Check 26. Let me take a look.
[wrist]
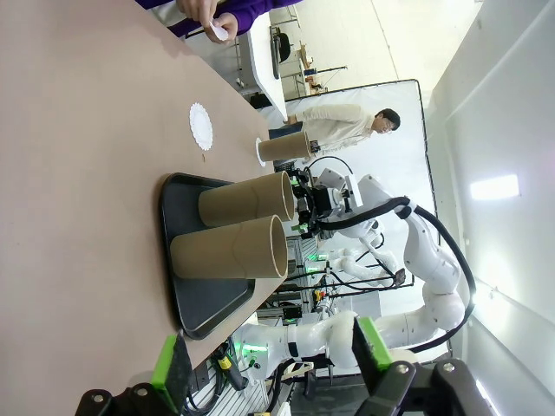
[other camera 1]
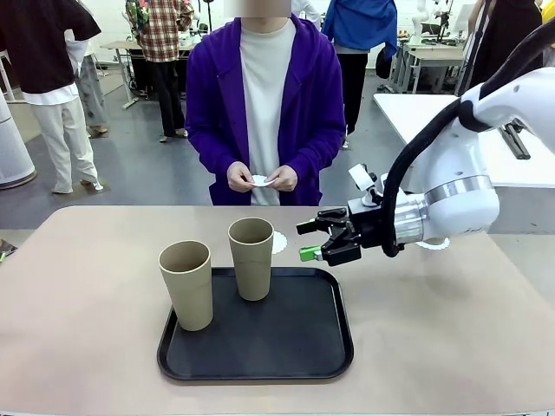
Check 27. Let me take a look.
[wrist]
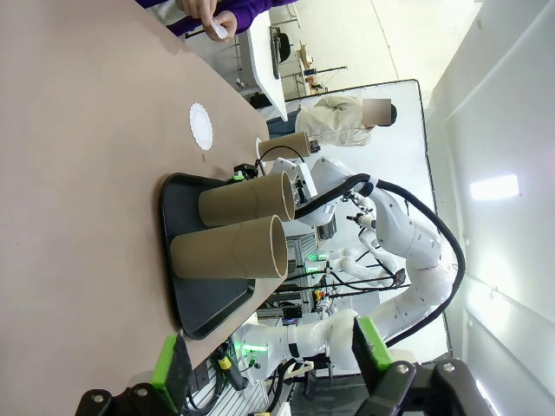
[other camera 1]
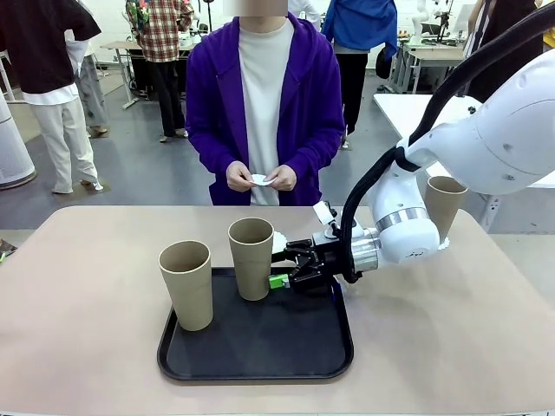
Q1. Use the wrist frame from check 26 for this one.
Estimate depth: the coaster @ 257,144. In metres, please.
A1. The camera is 1.01m from the coaster @ 257,144.

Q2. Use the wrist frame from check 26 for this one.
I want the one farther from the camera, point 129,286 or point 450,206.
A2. Point 450,206, it's more distant.

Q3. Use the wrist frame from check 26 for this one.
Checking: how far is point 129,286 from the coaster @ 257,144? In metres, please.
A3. It comes to 0.75m.

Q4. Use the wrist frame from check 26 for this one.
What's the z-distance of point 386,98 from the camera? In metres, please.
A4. Point 386,98 sits about 3.30m away.

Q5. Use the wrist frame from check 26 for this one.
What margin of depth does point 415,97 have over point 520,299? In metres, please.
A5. I'd say 1.17m.

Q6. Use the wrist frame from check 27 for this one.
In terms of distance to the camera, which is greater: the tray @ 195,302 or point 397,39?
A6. Point 397,39 lies farther out.

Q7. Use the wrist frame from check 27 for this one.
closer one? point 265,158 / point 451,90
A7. That would be point 265,158.

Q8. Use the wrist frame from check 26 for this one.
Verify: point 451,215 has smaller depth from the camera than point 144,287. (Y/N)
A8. N

